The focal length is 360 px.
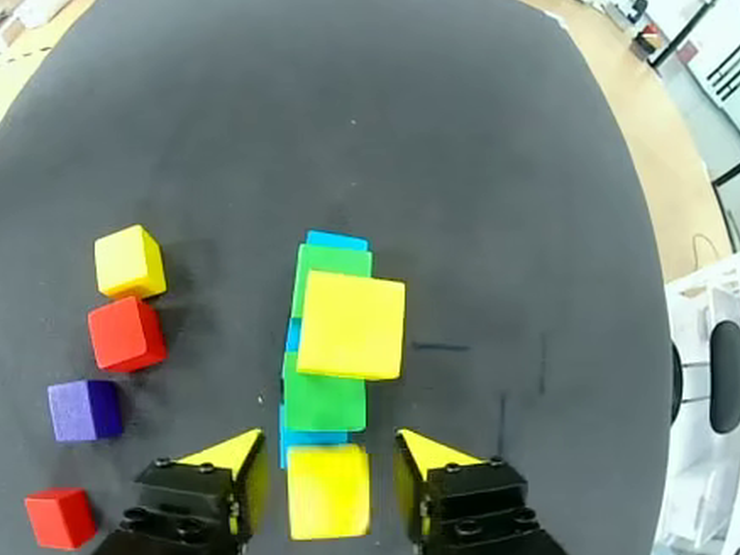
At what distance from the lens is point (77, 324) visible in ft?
0.522

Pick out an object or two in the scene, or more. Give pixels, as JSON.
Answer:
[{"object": "yellow cube", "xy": [327, 491]}]

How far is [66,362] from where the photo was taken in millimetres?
150

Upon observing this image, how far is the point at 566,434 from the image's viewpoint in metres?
0.200

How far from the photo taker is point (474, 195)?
0.240 m

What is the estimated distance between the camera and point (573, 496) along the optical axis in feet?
0.615

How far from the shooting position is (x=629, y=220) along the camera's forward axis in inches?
10.94

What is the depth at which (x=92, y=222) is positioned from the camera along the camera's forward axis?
180mm

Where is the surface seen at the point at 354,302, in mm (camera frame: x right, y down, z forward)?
(-4, 7, 106)

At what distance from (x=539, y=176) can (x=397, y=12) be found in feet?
0.755

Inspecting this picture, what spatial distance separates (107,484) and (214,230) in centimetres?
16.5

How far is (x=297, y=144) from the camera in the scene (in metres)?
0.224

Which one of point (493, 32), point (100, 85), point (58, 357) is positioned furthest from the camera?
point (493, 32)

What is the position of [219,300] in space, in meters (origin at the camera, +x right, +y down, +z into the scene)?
(-0.082, 0.012, 0.183)

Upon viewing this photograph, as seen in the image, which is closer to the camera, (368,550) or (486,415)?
(368,550)

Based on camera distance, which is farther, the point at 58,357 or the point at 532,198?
the point at 532,198

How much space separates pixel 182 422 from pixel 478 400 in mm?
167

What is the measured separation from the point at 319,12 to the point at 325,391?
347mm
